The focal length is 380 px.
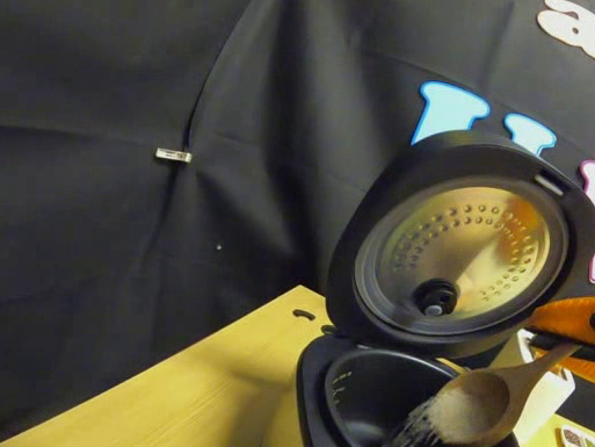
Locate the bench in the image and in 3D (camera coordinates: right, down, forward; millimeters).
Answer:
(184, 415), at (-121, 227, 331)

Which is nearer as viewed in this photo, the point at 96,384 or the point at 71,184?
the point at 71,184

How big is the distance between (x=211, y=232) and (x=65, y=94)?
1.716 ft

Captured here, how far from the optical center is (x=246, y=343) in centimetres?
53.0

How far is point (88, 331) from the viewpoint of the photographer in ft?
2.450

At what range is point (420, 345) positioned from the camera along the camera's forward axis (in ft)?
1.166

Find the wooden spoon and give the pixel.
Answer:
[477,405]

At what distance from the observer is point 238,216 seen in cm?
89.5

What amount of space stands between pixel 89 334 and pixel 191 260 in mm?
334

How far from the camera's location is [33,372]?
1.989ft

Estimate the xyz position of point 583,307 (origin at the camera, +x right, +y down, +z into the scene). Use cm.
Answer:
(22.4, 5.8, 21.8)

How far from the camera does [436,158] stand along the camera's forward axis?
0.798ft

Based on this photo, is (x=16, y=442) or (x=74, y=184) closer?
(x=16, y=442)

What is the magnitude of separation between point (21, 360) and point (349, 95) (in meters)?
1.012

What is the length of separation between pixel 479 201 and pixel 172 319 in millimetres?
846

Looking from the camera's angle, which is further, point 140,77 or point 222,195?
point 222,195

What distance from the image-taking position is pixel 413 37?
816mm

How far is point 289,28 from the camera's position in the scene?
87.6 centimetres

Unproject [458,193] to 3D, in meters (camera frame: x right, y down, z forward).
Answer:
(0.126, -0.031, 0.273)
